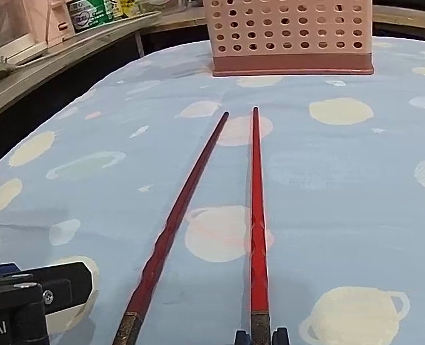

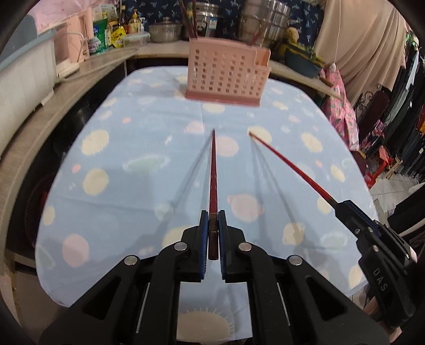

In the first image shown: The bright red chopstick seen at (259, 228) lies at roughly 0.165 m from the camera.
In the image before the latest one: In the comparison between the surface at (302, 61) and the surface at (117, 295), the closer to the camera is the surface at (117, 295).
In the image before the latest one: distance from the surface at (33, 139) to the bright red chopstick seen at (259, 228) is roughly 0.327 m
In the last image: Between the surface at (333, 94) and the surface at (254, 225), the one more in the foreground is the surface at (254, 225).
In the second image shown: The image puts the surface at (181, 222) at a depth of 0.188 m.
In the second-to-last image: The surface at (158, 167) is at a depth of 0.245 m.
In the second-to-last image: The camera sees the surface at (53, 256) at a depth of 0.188 m.
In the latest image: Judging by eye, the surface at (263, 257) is 0.066 m from the camera.
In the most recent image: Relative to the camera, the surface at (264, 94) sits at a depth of 0.427 m.
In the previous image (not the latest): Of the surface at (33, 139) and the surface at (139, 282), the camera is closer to the surface at (139, 282).
